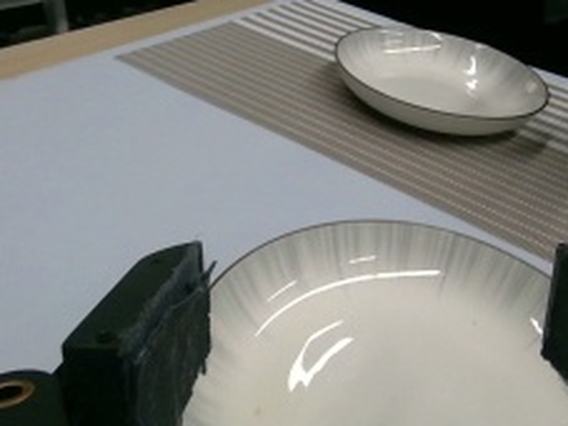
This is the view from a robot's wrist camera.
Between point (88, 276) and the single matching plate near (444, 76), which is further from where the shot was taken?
I think the single matching plate near (444, 76).
